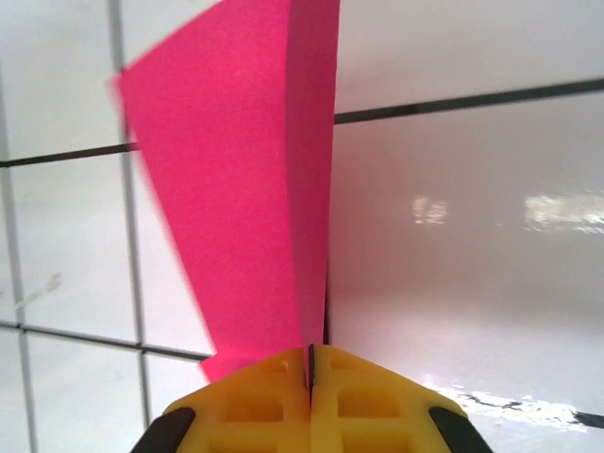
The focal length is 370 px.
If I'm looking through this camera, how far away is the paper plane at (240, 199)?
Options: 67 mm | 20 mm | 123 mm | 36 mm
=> 123 mm
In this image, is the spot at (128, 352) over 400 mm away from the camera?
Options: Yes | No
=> No
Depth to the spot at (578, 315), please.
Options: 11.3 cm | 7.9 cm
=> 11.3 cm
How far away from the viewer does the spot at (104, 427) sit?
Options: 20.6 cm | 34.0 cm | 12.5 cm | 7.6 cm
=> 20.6 cm
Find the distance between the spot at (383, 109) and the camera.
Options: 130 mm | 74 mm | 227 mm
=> 130 mm
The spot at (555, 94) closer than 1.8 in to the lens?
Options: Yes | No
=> No
